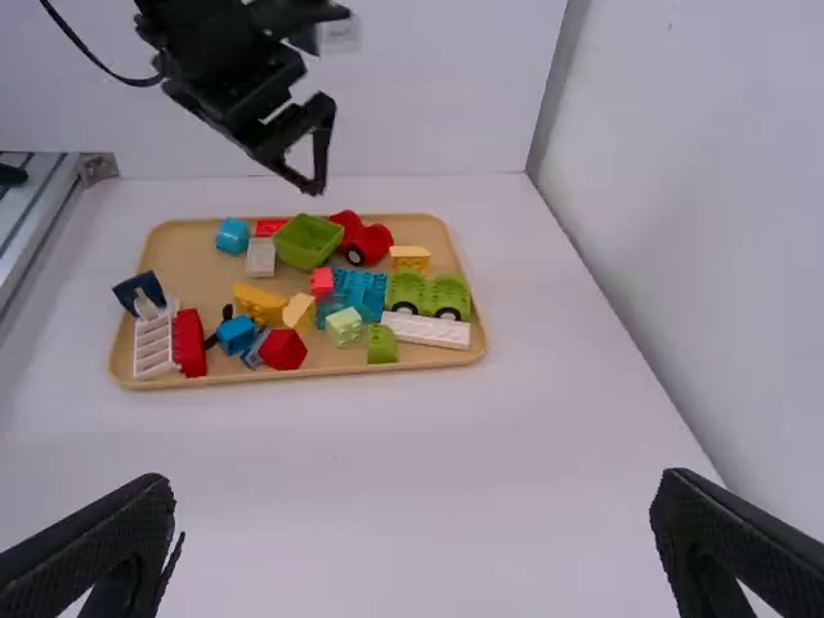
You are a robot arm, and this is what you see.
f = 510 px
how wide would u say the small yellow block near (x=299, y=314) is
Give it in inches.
about 1.3in

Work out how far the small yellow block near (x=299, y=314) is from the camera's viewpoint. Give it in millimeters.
about 512mm

